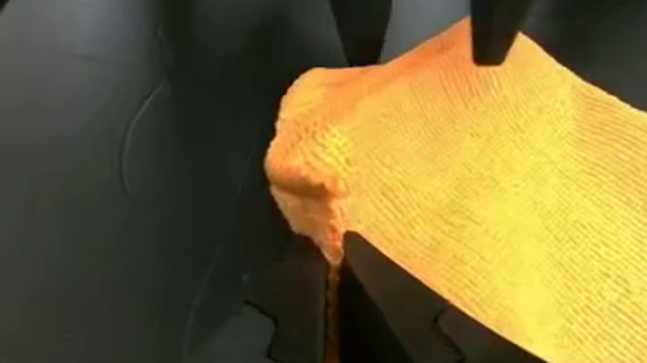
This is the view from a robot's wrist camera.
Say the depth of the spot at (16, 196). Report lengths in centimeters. 17.2 centimeters.
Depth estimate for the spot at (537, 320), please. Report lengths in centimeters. The spot at (537, 320) sits about 14.4 centimeters away.
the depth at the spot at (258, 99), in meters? 0.200 meters or so.
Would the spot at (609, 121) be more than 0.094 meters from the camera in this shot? yes
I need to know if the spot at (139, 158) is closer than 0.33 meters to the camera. yes
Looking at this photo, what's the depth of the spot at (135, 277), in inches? That's 6.1 inches.
